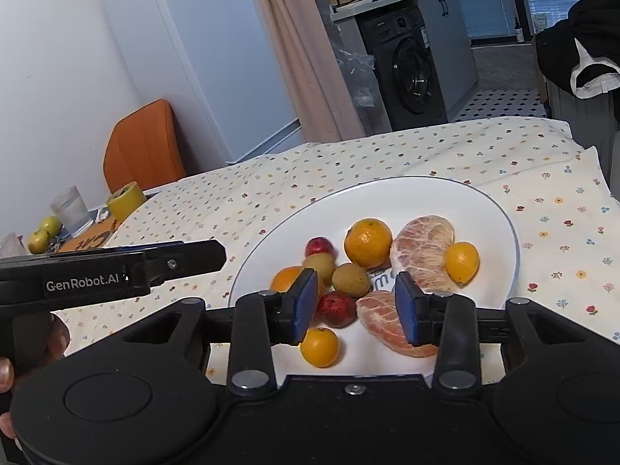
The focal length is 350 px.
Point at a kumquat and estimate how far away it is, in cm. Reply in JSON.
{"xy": [462, 262], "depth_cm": 22.2}
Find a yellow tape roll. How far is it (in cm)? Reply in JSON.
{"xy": [128, 198], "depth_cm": 57.3}
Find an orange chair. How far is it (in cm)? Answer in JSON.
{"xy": [142, 151], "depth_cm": 115.3}
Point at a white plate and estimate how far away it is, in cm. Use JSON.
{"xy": [489, 220], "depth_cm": 23.5}
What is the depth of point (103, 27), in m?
1.081
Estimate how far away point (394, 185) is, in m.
0.308
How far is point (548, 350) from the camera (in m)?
0.061
